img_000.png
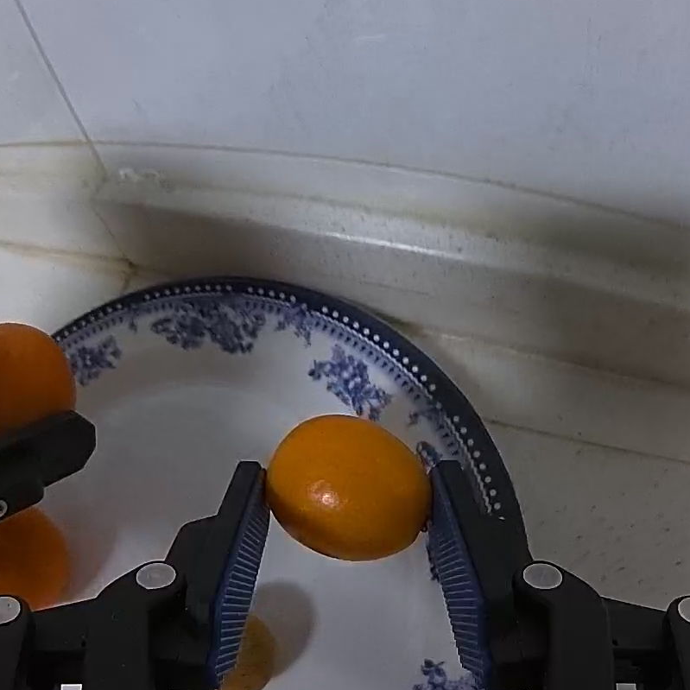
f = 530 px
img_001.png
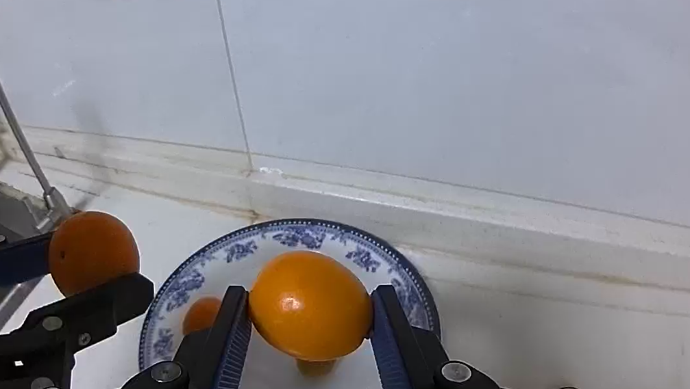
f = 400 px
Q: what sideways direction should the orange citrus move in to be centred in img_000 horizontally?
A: Right
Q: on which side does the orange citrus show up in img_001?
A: Left
